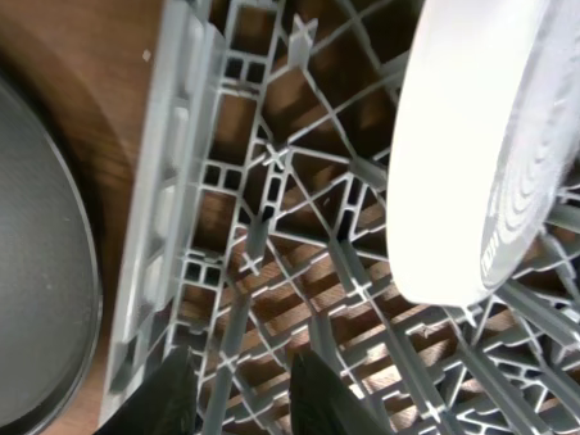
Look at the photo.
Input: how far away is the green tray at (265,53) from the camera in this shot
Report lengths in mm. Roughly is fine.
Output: There isn't a green tray in this view.
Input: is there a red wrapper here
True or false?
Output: False
